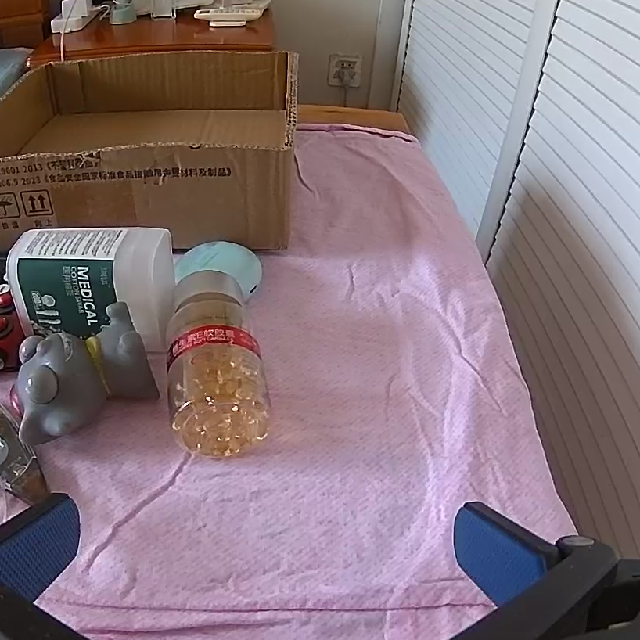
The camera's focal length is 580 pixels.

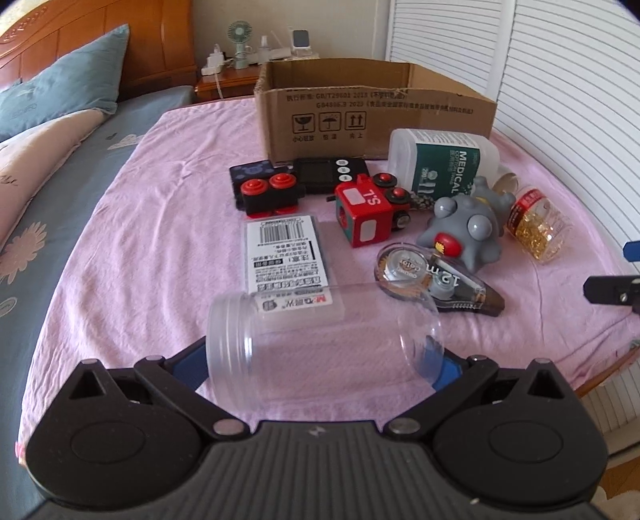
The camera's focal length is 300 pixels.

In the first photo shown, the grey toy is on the left.
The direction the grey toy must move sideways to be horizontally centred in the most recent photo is left.
